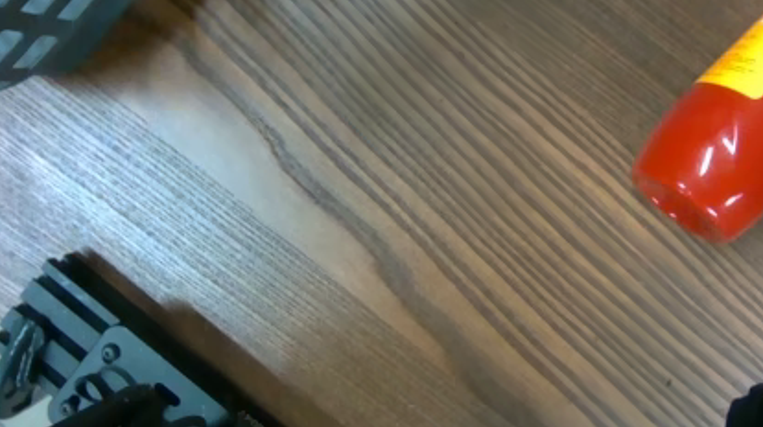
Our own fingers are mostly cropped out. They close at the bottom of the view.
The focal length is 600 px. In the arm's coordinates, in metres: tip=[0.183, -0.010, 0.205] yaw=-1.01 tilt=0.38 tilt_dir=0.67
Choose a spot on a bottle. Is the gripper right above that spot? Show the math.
Bottle: at (739, 133)
Spot straight below the gripper: (472, 238)
Gap right in the picture ≈ 0.112 m
Gap up in the picture ≈ 0.054 m
Picture right, in the arm's axes = (cos(yaw), sin(yaw)) = (cos(-1.01), sin(-1.01)) = (0.532, -0.847)
Picture up, in the arm's axes = (-sin(yaw), cos(yaw)) = (0.847, 0.532)
Move = gap right × picture right + gap up × picture up = 0.112 × (0.532, -0.847) + 0.054 × (0.847, 0.532) = (0.105, -0.066) m
Goal = tip + move = (0.183, -0.010) + (0.105, -0.066) = (0.288, -0.076) m
Distance to move = √(0.105² + (-0.066)²) = 0.124 m
Lined up (within 0.02 m)? 0.124 ≥ 0.02, so no
